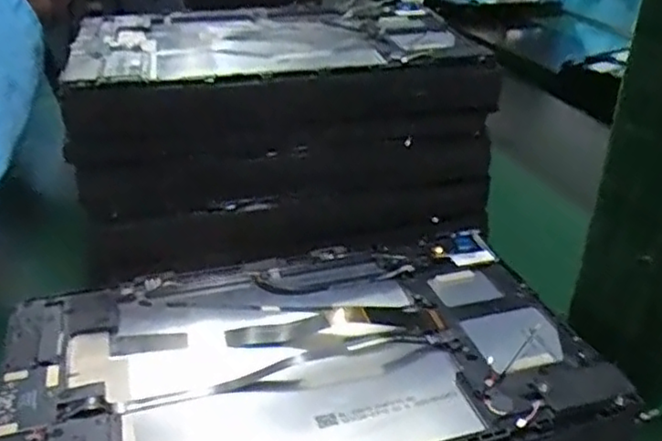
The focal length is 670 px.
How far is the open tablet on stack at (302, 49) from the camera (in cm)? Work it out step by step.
Endpoints: (61, 73), (488, 51)
True span ≈ 27.3 cm
Apparent span = sqrt((488 - 61)^2 + (73 - 51)^2) = 428 px
Depth = focal length * true span / apparent span = 670 * 27.3 / 428 = 42.7 cm
